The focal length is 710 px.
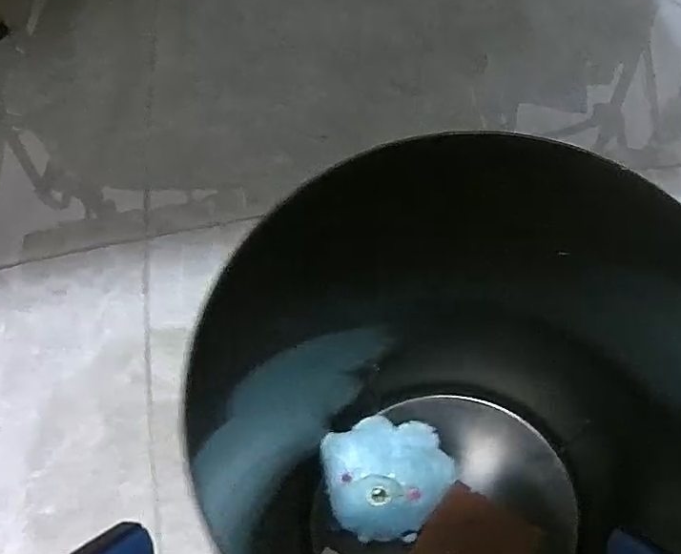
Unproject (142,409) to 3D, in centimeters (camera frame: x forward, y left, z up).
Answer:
(52.4, 15.2, -9.9)

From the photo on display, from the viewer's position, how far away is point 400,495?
44.0 cm

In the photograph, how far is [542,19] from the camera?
27.66 inches

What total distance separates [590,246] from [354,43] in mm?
459

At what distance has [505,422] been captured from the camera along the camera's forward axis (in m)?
0.49

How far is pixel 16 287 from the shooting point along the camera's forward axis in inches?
23.10

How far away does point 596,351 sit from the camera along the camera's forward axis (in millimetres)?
356

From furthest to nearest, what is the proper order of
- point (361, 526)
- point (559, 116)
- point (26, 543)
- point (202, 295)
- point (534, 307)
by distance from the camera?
point (559, 116), point (202, 295), point (26, 543), point (361, 526), point (534, 307)

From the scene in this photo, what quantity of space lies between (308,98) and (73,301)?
0.28 metres

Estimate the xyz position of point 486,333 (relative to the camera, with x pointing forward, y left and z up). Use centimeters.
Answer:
(41.4, -8.6, -3.3)

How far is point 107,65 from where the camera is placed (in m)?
0.71

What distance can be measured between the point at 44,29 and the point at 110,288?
0.39m

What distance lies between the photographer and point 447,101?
65.0cm

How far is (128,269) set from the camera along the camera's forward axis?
0.58m

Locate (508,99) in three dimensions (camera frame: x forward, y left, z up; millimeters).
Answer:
(648, -157, 170)

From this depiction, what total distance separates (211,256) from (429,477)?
0.26 m

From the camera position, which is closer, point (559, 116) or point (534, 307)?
point (534, 307)

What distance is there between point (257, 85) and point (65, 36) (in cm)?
26.1

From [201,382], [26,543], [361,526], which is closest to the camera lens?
[201,382]

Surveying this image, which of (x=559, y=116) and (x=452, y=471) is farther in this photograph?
(x=559, y=116)

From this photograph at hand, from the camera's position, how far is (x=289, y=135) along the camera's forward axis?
2.107ft

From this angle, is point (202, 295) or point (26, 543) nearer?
point (26, 543)

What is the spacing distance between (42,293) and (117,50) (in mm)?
295
